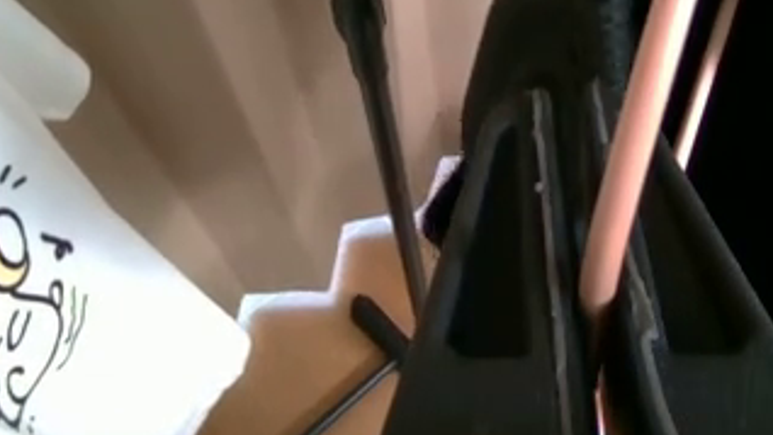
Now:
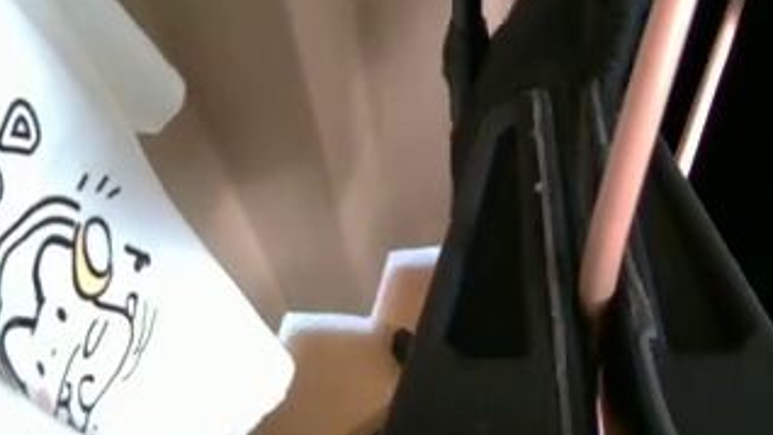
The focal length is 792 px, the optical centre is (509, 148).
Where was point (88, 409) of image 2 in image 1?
[21, 401]
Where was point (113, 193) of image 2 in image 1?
[18, 183]
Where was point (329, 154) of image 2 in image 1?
[258, 127]
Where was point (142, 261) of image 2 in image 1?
[63, 249]
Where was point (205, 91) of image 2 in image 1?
[115, 74]
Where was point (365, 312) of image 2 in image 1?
[324, 286]
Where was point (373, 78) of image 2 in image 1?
[291, 45]
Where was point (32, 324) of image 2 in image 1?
out of view
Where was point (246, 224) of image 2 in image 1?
[183, 207]
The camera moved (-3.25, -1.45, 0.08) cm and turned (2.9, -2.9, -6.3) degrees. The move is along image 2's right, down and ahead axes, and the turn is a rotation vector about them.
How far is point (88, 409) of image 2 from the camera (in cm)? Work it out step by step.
Same point in image 1: (21, 401)
Lens distortion: too large to triangulate
Depth by eye: about 52.0 cm
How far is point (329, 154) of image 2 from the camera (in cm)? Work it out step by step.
Same point in image 1: (258, 127)
Lens distortion: small
Without the rotation = (258, 127) rotated by (-2.9, 2.9, 6.3) degrees = (303, 142)
Shift in x = 303 - 329 = -26 px
Pixels from centre = 303 - 509 = -206 px
Depth = (focal length * move right - pixels from centre * move ahead) / shift = (792 * (-3.25) - (-206) * 0.08) / (-26) = (-2574 - (-16.48)) / (-26) = -2557.52 / (-26) = 98.4 cm
